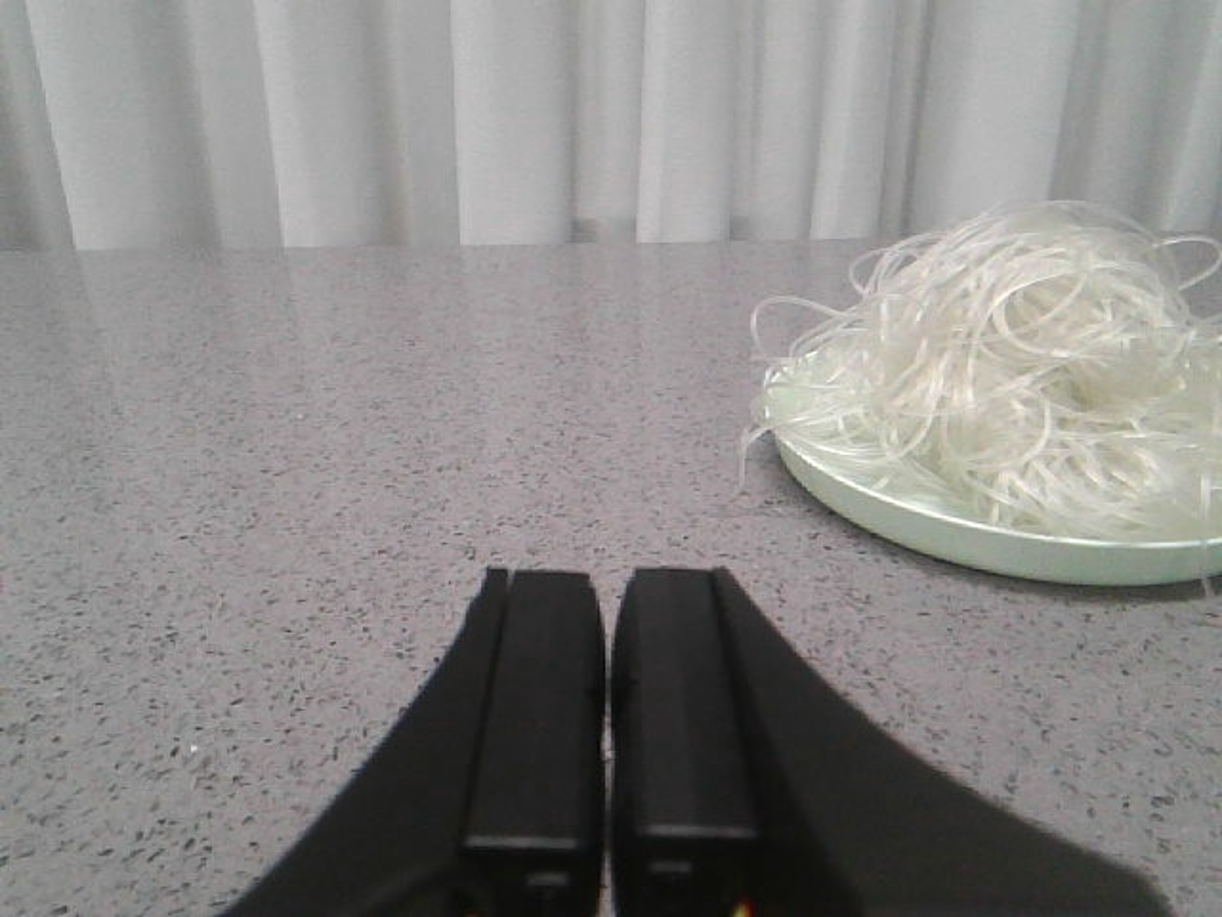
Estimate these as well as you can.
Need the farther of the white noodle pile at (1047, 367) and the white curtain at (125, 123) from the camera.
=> My answer is the white curtain.
